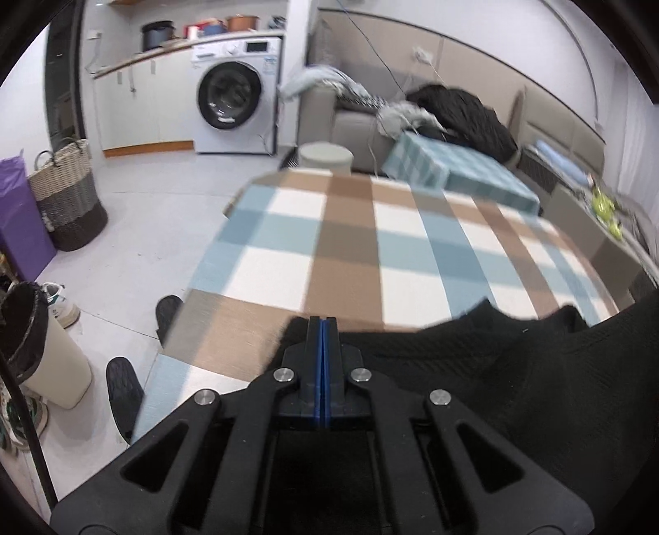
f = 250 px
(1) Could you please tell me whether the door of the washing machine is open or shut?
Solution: It is shut.
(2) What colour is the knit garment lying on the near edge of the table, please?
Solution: The knit garment is black.
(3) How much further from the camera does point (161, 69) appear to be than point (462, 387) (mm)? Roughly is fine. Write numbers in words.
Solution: One thousand two hundred six millimetres.
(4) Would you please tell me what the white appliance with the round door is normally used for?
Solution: It is normally used for washing clothes and other laundry.
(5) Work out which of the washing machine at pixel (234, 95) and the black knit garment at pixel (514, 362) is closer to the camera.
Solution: The black knit garment.
